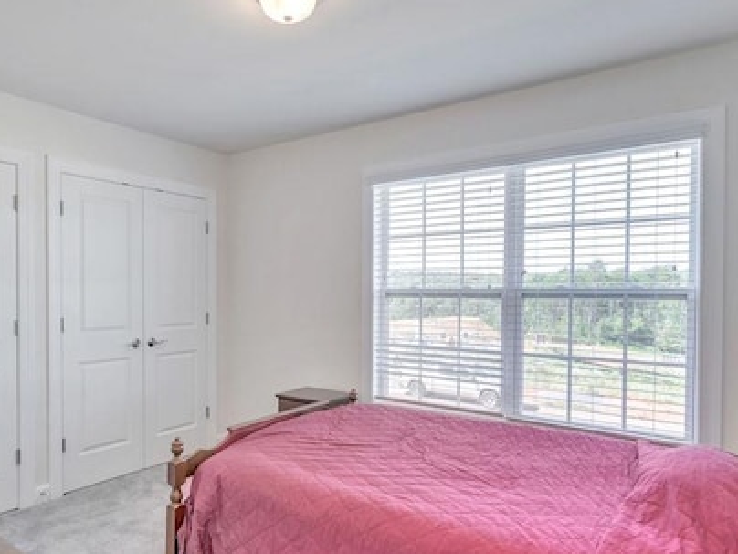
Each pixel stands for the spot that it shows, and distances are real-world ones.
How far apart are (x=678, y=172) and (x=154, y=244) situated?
3279mm

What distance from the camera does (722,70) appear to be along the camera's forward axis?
2.82 metres

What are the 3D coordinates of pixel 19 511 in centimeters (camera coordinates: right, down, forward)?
(-210, 141, 298)

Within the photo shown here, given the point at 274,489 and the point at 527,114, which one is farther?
the point at 527,114

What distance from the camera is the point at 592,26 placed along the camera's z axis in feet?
8.49

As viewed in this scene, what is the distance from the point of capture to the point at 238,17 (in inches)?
91.2

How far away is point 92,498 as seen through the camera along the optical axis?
10.5ft

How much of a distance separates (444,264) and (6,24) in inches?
104

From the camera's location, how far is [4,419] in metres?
2.97

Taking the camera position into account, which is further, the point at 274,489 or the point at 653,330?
the point at 653,330

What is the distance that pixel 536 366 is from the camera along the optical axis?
3228 mm

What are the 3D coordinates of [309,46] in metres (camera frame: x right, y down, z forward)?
(-0.30, -1.09, 2.64)

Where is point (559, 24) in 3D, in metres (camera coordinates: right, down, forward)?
(0.81, -1.09, 2.56)

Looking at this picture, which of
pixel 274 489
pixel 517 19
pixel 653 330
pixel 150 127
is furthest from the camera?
pixel 150 127

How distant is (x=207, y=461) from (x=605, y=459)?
159cm

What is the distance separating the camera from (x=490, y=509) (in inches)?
67.8

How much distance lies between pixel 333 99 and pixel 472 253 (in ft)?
4.14

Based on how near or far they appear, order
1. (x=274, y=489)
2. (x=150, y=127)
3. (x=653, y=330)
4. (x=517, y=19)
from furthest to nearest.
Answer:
(x=150, y=127) → (x=653, y=330) → (x=517, y=19) → (x=274, y=489)

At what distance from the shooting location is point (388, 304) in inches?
149

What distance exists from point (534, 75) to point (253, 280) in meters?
2.50

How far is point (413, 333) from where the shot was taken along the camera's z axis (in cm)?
367

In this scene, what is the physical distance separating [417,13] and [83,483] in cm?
340
